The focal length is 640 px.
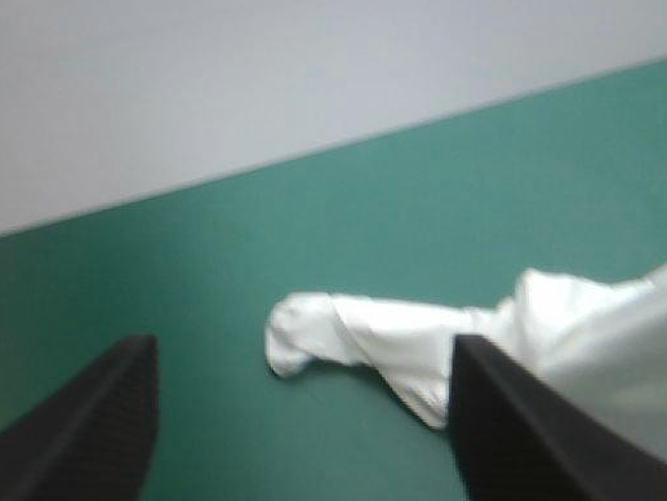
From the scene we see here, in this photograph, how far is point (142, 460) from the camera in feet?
0.369

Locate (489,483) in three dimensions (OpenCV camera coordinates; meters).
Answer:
(0.024, 0.036, 0.103)

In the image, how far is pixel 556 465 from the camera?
8.0cm

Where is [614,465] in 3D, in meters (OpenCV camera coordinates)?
(0.033, 0.025, 0.080)

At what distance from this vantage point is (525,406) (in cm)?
9.3

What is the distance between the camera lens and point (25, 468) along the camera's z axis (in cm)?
7.5

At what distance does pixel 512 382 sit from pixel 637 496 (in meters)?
0.029

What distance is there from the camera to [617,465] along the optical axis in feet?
0.263

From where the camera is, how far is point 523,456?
90 mm

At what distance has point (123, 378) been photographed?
0.100 metres

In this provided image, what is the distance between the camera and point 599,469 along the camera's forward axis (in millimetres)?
78

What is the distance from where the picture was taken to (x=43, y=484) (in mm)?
73

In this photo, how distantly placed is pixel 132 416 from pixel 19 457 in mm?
27

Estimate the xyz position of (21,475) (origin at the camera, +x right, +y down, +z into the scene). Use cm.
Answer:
(-3.5, 2.5, 7.3)
